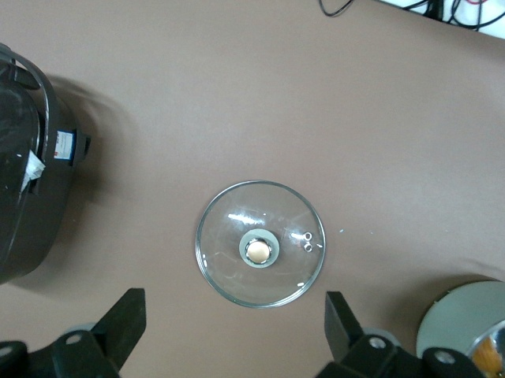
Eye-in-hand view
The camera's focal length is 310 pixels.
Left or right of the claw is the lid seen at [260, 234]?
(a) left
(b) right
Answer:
b
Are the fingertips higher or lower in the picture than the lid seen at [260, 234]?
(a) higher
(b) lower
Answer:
b
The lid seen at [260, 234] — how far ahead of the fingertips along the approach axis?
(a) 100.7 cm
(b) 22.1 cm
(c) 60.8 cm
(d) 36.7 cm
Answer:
d
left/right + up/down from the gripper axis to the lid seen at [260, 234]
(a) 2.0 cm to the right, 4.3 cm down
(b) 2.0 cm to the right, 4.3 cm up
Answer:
a
